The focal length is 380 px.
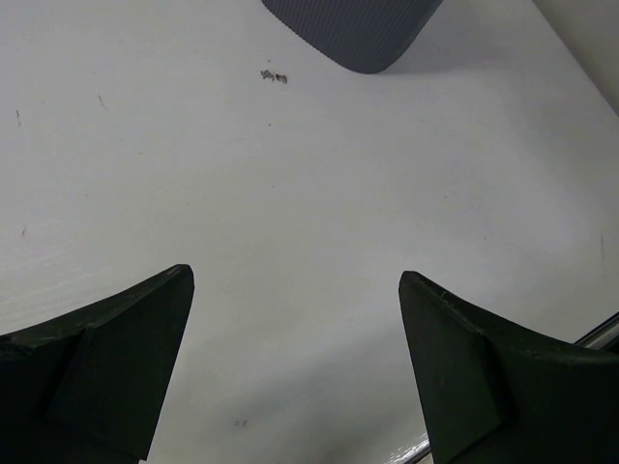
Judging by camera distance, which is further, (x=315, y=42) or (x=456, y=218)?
(x=315, y=42)

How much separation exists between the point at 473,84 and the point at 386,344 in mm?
390

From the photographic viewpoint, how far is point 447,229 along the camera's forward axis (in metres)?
0.40

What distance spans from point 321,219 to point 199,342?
15.2 cm

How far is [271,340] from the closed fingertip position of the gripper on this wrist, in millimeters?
165

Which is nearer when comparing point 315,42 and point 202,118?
point 202,118

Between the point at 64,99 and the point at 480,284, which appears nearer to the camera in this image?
the point at 64,99

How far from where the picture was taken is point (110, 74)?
345 millimetres

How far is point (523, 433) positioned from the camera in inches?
2.58

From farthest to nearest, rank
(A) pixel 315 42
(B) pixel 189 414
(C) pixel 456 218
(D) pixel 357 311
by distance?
(A) pixel 315 42
(C) pixel 456 218
(D) pixel 357 311
(B) pixel 189 414

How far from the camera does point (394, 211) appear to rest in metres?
0.39

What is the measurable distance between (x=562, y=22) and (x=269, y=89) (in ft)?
1.94

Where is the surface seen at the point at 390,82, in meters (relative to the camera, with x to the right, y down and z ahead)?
(0.099, -0.188, 0.464)

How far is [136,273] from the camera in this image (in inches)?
11.28

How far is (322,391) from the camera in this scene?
29.7 centimetres

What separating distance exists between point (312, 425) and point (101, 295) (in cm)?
18.4

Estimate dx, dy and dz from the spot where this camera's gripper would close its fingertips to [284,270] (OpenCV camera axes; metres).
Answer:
(-0.015, 0.013, 0.176)

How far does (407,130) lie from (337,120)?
8.9 centimetres

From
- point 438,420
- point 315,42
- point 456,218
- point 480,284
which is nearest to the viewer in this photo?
point 438,420

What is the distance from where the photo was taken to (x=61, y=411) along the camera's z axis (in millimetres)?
74

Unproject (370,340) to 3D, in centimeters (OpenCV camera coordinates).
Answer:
(5.3, 9.0, 32.5)

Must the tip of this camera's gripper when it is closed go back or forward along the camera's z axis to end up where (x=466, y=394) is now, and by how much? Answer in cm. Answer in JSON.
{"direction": "back", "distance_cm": 6.3}

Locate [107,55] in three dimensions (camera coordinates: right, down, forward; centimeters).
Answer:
(-18.9, -16.9, 35.2)

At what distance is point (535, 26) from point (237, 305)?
688mm

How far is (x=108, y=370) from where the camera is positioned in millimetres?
91

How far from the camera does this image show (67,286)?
0.879 feet

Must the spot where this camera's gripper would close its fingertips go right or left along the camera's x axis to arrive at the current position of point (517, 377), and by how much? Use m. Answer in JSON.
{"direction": "right", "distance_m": 0.042}
